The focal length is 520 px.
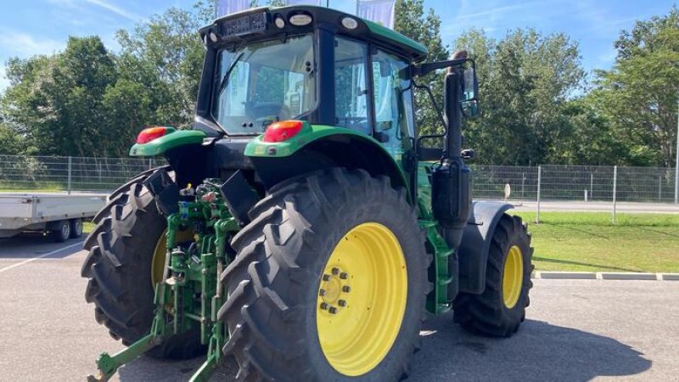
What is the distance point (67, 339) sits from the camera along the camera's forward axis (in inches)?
190

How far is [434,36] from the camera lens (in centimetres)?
3114

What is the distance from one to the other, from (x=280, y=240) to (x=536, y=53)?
1805 inches

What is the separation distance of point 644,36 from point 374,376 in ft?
157

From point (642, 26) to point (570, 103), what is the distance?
10.8 metres

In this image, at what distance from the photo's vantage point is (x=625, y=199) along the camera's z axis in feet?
61.5

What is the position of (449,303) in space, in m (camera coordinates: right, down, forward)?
(0.96, 0.98, 4.55)

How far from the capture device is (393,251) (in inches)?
146

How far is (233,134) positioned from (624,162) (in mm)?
37559

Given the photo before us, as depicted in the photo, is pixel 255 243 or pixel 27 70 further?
pixel 27 70

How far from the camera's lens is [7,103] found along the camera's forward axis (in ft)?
122

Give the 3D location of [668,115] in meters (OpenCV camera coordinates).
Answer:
(22.26, -5.08, 35.25)

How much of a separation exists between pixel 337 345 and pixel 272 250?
107 centimetres

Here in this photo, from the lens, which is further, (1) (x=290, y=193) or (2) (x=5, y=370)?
(2) (x=5, y=370)

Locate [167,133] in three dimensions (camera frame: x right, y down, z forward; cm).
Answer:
(-128, -43, 387)

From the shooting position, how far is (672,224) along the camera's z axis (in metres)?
15.4

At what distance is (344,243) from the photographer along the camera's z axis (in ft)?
11.7

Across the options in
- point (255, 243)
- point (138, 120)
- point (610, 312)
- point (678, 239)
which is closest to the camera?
point (255, 243)

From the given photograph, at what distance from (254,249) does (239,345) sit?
0.52 metres

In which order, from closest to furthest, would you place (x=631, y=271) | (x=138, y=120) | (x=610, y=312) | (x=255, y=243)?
(x=255, y=243) → (x=610, y=312) → (x=631, y=271) → (x=138, y=120)

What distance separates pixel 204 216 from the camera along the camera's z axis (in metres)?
3.68

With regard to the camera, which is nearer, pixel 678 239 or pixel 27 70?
pixel 678 239

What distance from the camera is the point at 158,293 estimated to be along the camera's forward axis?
3488 millimetres
